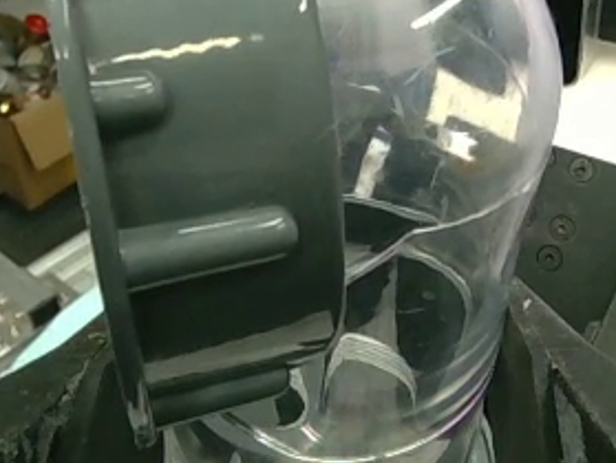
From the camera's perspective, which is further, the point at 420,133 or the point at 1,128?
the point at 1,128

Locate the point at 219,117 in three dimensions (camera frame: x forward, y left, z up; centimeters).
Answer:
(7.8, 0.8, 1.0)

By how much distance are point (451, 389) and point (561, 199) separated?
10.9 cm

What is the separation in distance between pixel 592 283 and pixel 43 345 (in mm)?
736

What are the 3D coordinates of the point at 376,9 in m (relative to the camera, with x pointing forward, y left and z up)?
(0.085, -0.007, 0.022)

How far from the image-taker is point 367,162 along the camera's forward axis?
8.9 cm

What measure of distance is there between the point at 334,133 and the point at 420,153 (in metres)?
0.014

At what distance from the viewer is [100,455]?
10.3 centimetres

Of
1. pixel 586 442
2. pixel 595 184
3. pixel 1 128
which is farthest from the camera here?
pixel 1 128

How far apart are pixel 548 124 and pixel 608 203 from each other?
0.386 feet

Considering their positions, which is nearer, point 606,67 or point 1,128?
point 606,67

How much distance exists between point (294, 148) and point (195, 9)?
15 millimetres

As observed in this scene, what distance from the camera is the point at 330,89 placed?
78mm

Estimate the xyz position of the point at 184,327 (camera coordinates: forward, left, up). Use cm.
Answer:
(8.5, 1.2, -0.9)

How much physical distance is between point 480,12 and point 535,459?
2.07 inches

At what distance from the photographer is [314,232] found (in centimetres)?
8.2

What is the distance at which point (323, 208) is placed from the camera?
0.081m

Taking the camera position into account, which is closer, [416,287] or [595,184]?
[416,287]

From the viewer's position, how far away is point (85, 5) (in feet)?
0.258

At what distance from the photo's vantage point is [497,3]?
3.56 inches

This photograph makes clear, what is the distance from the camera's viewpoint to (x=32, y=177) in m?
2.173

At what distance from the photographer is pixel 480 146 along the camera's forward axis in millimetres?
91

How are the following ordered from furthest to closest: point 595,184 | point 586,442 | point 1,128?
point 1,128 → point 595,184 → point 586,442
